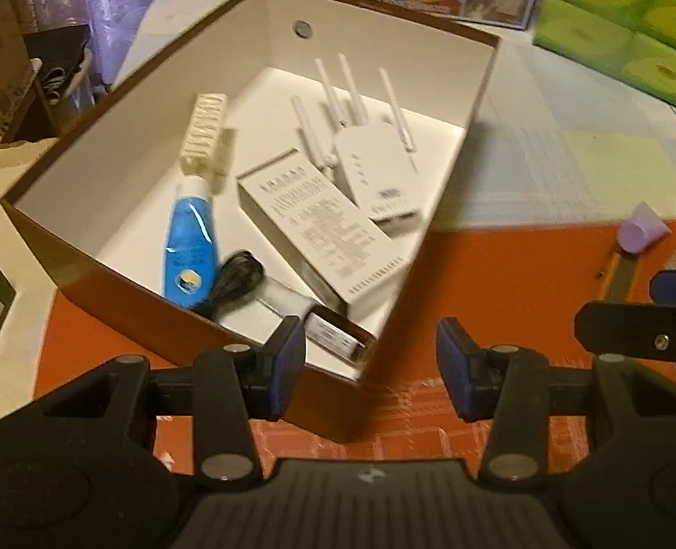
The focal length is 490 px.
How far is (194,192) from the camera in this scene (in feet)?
1.239

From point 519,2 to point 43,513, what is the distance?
0.720m

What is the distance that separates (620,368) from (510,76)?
0.550m

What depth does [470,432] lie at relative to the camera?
0.311 metres

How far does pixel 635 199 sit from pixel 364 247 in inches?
12.25

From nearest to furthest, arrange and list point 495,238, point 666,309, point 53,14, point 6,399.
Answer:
point 666,309
point 495,238
point 6,399
point 53,14

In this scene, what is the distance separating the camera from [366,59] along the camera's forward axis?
0.454m

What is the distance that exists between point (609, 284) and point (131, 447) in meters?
0.389

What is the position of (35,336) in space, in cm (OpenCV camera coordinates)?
(-43.6, 10.3, 60.4)

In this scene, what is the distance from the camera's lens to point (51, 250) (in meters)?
0.259

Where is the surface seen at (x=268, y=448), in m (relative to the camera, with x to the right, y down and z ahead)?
(-0.045, 0.113, 0.300)

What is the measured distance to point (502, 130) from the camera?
0.483 m

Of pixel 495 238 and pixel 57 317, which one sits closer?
pixel 57 317

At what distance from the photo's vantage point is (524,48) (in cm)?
58.3

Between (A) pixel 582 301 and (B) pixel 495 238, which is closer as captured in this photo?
(A) pixel 582 301

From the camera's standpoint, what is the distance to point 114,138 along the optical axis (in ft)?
1.085

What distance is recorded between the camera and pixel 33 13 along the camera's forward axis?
1276mm

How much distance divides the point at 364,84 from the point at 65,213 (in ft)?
1.059

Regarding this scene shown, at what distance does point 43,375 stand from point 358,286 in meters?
0.243

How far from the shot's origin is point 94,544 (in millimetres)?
47

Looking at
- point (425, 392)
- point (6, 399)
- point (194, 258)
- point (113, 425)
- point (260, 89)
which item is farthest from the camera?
point (6, 399)

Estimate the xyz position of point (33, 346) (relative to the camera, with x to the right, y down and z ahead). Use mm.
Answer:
(-435, 117, 595)

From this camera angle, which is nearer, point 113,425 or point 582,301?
point 113,425
